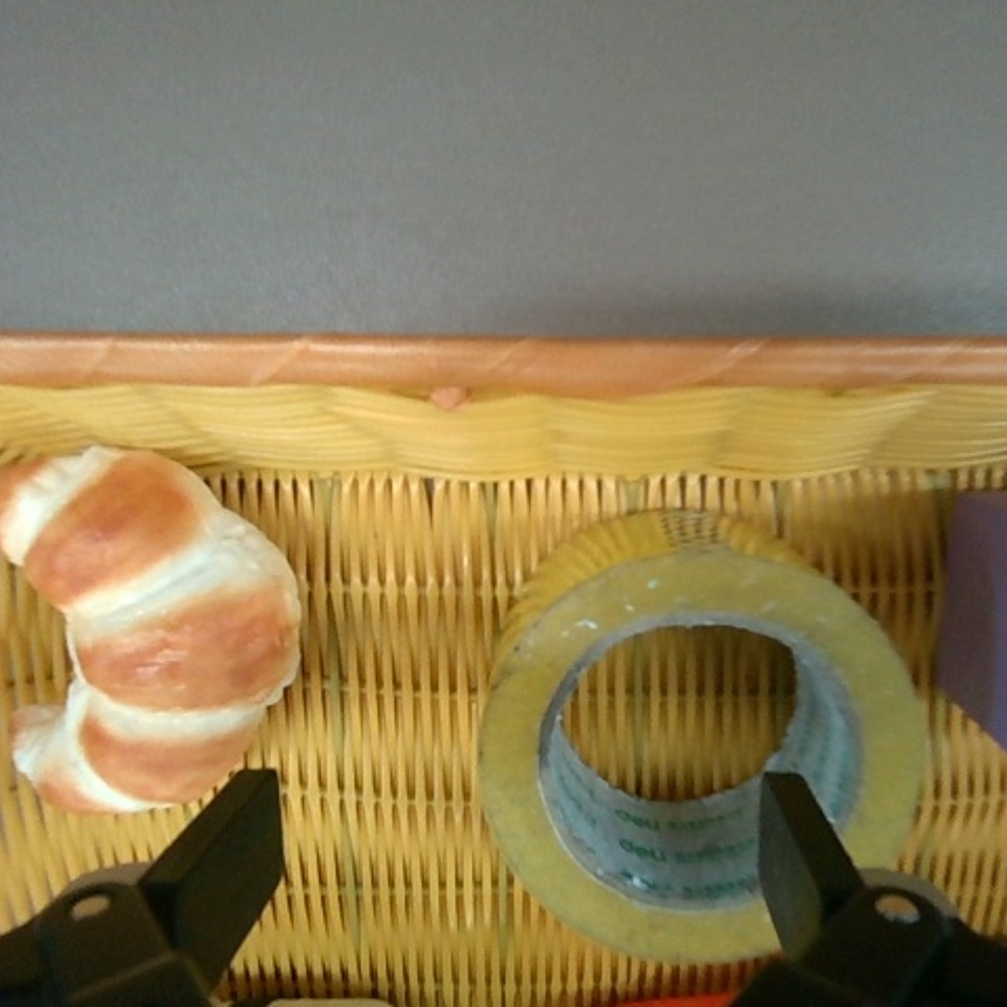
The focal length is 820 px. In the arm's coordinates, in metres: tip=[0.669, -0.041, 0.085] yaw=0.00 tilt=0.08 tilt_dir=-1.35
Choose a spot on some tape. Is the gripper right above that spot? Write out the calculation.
Tape: at (645, 875)
Going straight down, the gripper lands at: (526, 745)
Error right in the picture ≈ 0.030 m
Error up in the picture ≈ -0.045 m
Picture right, in the arm's axes = (cos(yaw), sin(yaw)) = (cos(0.00), sin(0.00)) = (1.000, 0.000)
Picture up, in the arm's axes = (-sin(yaw), cos(yaw)) = (0.000, 1.000)
Move = error right * picture right + error up * picture up = 0.030 * (1.000, 0.000) + (-0.045) * (0.000, 1.000) = (0.030, -0.045) m
Target = tip + move = (0.669, -0.041) + (0.030, -0.045) = (0.699, -0.086) m
Distance to move = sqrt(0.030^2 + (-0.045)^2) = 0.054 m
Lined up (within 0.02 m)? 0.054 >= 0.02, so no
